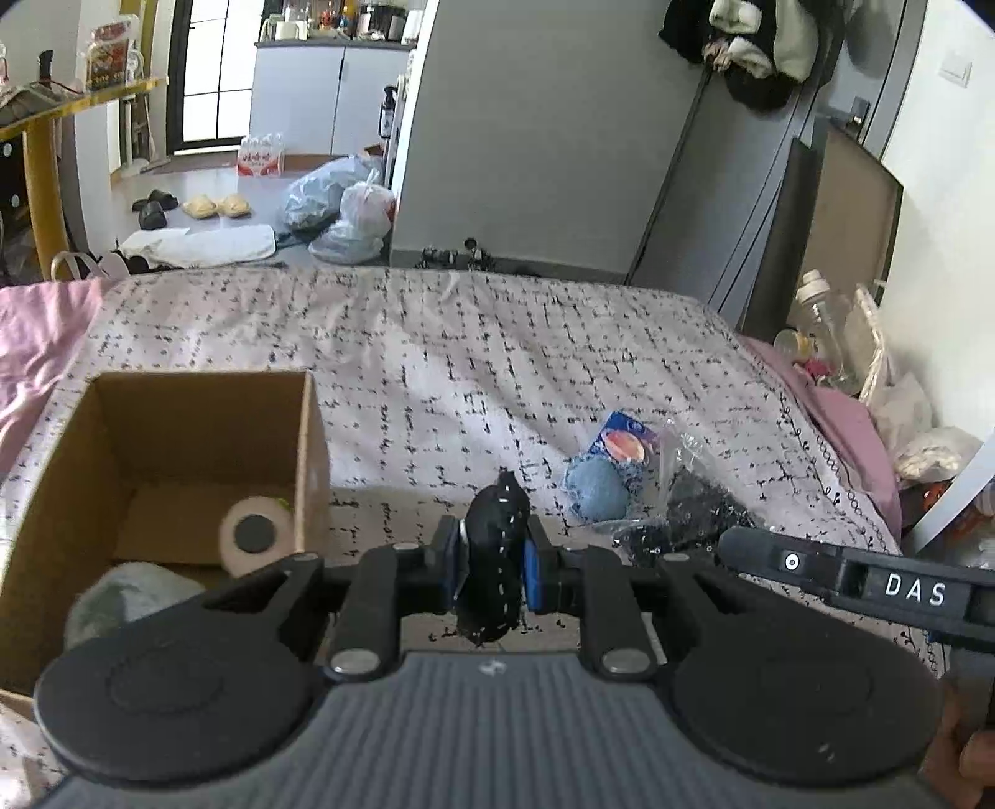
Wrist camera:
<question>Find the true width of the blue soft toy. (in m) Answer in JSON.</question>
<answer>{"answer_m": 0.042}</answer>
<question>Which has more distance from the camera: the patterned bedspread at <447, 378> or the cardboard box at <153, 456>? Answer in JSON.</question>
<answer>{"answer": "patterned bedspread"}</answer>
